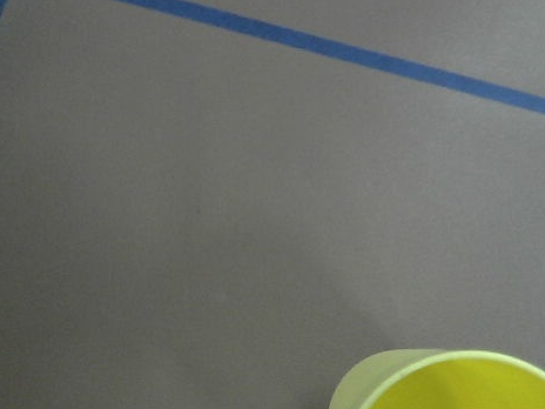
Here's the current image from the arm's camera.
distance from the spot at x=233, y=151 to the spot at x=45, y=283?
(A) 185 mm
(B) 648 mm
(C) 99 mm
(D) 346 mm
C

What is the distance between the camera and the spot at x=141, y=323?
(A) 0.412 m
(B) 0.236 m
B

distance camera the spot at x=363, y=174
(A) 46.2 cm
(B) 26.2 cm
B

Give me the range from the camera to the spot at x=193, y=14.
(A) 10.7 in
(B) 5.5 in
A

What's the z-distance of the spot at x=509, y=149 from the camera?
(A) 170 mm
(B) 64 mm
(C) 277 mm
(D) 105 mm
C

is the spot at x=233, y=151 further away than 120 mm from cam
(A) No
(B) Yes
B

